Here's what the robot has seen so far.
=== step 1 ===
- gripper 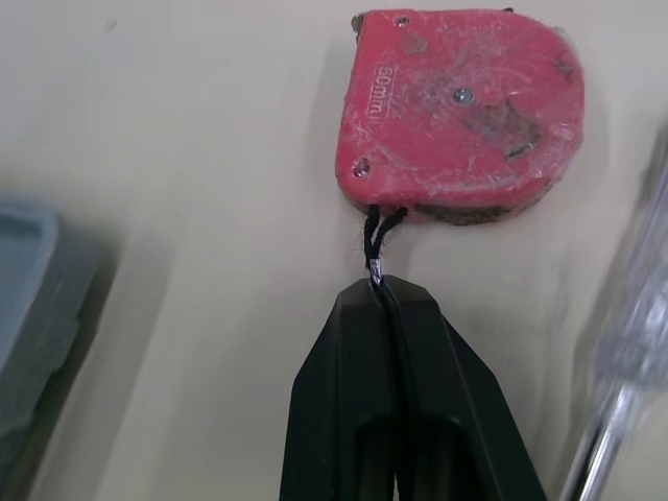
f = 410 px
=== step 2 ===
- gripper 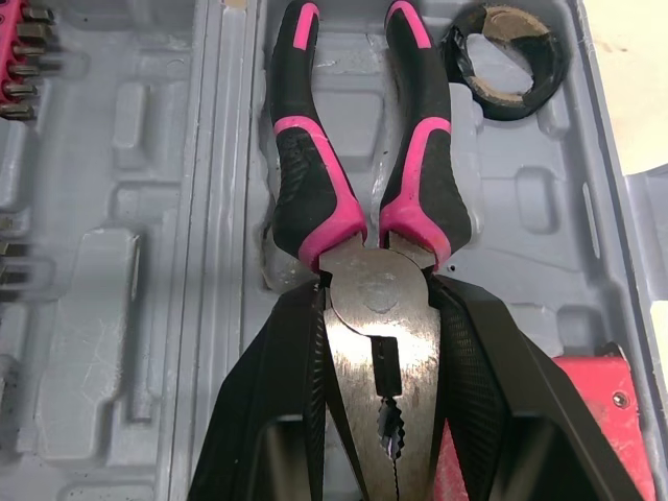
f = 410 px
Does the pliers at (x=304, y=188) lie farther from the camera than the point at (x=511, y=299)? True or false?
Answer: False.
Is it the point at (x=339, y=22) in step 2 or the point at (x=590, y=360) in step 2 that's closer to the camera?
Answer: point at (x=590, y=360) in step 2
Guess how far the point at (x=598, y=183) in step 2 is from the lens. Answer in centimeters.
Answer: 13.6
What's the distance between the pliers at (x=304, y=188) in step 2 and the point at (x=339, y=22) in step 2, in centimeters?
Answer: 9.2
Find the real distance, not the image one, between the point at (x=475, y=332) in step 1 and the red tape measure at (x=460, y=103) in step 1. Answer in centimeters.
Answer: 5.4
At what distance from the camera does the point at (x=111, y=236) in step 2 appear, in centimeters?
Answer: 12.2
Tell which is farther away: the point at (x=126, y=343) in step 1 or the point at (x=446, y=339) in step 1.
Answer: point at (x=126, y=343) in step 1
